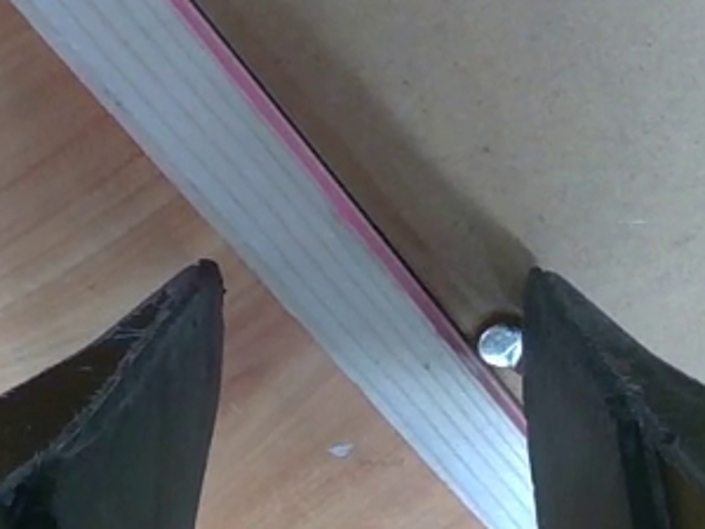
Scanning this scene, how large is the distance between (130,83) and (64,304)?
4.5cm

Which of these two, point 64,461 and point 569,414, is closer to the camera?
point 64,461

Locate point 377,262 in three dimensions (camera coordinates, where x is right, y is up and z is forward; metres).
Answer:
(0.004, 0.001, 0.142)

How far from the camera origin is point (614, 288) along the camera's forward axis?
158mm

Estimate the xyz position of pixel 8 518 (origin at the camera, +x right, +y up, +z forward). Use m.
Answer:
(-0.022, -0.016, 0.067)

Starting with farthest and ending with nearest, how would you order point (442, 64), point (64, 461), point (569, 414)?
1. point (442, 64)
2. point (569, 414)
3. point (64, 461)

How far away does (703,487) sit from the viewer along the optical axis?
0.07m

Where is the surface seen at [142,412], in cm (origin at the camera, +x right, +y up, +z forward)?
(-2.0, -1.4, 9.7)

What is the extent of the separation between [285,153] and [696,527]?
7.7 centimetres

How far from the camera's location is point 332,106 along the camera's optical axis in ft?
0.45

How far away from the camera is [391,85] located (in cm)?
13.7

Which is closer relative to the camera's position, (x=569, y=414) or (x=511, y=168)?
(x=569, y=414)

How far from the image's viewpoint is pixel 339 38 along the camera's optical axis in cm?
13.2

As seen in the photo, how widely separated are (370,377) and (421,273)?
1.7 centimetres

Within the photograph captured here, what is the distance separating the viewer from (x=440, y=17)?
0.13m

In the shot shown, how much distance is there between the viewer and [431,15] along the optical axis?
132 mm

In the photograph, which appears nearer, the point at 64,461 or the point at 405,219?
the point at 64,461

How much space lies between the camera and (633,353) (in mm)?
110

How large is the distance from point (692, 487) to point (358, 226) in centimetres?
7.2

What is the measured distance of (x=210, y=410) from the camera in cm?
13.8

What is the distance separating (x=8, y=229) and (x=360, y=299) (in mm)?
52

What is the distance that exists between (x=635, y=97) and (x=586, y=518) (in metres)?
0.06

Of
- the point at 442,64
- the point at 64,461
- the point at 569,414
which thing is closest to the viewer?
the point at 64,461
